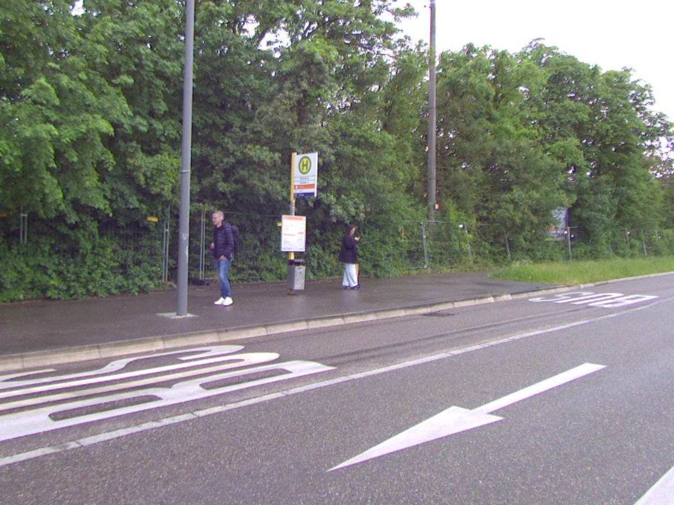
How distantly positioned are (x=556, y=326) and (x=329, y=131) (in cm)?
956

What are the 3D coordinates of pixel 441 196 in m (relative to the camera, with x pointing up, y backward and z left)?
(2.45, -26.28, -4.67)

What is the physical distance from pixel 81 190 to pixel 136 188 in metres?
3.60

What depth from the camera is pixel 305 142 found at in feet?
51.6

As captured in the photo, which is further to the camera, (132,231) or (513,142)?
(513,142)

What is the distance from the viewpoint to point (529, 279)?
1992 cm

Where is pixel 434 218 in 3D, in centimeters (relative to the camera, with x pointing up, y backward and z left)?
(146, -2522, -418)

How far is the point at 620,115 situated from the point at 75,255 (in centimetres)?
3397

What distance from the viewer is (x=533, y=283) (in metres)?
18.1

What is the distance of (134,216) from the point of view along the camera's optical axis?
42.3 feet

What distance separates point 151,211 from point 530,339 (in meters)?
8.85

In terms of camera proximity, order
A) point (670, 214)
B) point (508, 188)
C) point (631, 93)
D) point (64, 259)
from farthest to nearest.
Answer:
point (670, 214) → point (631, 93) → point (508, 188) → point (64, 259)

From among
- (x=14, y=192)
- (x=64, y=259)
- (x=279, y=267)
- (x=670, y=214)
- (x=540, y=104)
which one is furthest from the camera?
(x=670, y=214)

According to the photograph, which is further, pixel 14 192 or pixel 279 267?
pixel 279 267

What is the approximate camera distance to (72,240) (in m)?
12.1

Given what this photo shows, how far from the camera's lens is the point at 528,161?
94.9 feet

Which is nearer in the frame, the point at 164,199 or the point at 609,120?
the point at 164,199

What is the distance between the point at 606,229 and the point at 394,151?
20018 mm

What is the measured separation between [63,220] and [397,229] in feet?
41.2

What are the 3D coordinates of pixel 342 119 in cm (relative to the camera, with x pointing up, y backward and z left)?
(421, -1851, -15)

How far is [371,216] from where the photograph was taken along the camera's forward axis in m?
19.5

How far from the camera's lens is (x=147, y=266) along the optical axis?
43.9ft

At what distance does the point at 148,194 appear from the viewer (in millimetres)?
14437
